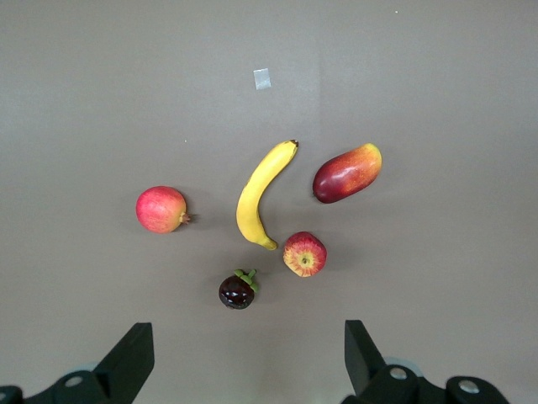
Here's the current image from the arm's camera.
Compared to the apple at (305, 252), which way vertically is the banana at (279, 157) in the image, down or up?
up

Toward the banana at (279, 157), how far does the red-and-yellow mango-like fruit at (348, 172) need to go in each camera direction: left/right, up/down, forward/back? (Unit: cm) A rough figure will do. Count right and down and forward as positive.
-10, -3, +2

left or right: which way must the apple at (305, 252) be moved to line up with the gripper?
left

